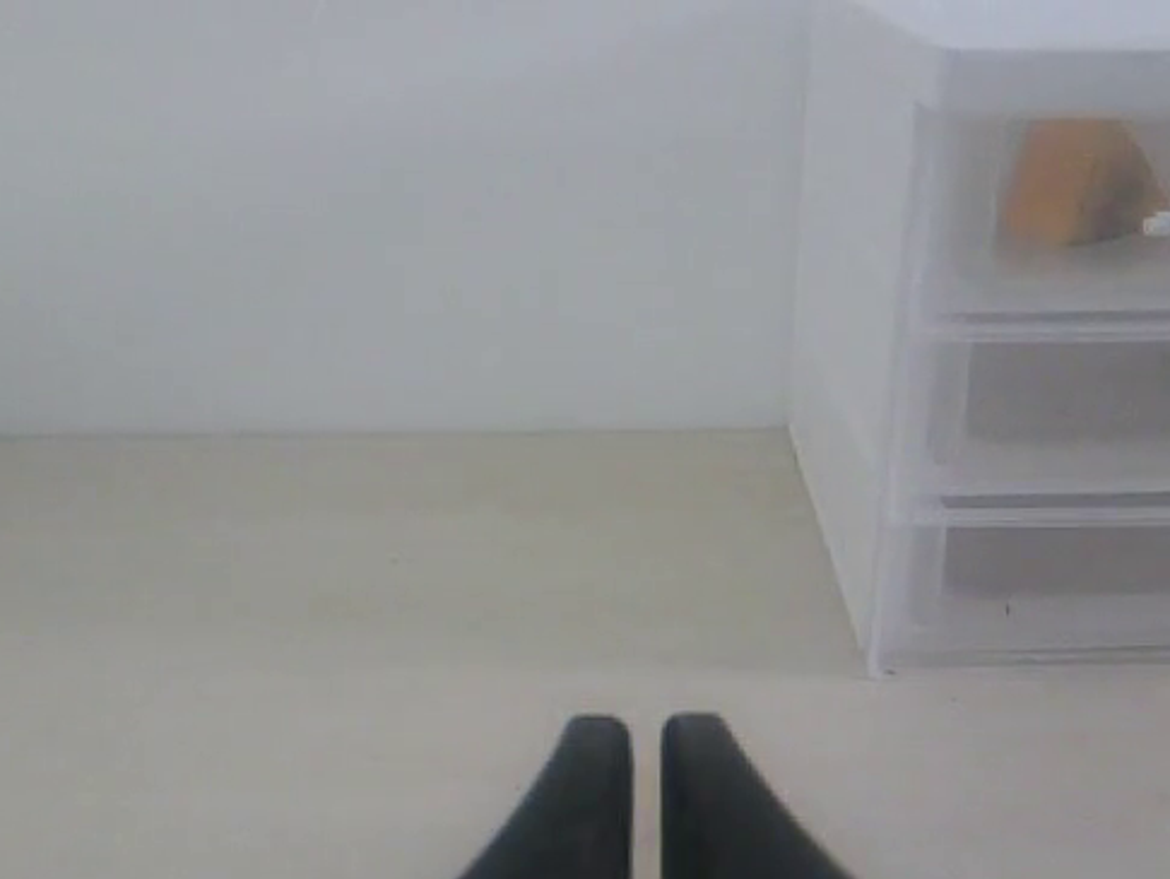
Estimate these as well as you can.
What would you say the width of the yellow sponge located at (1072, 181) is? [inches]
2.0 inches
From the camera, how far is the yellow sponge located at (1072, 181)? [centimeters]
40.5 centimeters
